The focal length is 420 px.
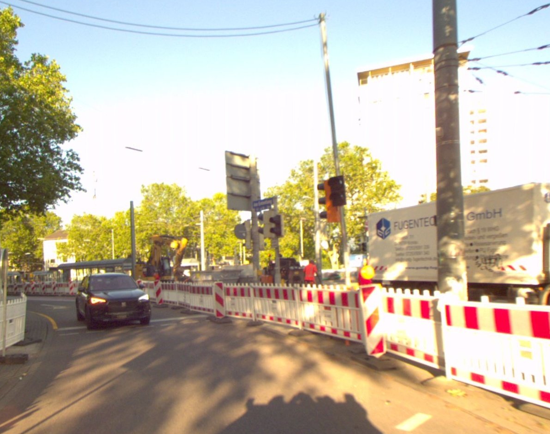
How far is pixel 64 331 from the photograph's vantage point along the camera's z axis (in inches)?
467

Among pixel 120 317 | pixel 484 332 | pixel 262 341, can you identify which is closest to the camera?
pixel 484 332

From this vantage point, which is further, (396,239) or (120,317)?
(396,239)

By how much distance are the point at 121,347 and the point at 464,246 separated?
9.96 metres

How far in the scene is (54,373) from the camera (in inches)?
264

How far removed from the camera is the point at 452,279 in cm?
1134

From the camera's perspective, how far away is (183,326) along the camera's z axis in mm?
11887

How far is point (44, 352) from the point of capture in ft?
28.4

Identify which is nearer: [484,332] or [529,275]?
[484,332]

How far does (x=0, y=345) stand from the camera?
6.86 metres

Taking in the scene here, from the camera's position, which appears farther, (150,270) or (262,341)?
(150,270)

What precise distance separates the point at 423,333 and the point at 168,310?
1311 centimetres

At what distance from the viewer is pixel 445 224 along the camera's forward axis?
37.9ft

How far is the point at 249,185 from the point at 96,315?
7.61 metres

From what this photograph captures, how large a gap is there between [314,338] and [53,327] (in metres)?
9.40

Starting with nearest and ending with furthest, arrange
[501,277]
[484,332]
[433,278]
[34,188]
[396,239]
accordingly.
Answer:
[484,332], [501,277], [433,278], [396,239], [34,188]

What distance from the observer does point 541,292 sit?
11977 mm

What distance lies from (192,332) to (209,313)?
185 cm

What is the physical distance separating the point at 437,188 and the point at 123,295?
9114 millimetres

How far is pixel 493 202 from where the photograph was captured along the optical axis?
40.4 feet

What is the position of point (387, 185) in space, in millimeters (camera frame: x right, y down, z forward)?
(13777, -3679, 57557)

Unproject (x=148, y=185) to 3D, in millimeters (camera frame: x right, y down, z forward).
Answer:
(-23418, -5749, 75354)

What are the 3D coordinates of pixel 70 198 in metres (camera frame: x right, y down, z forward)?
(-15.40, -1.48, 30.03)
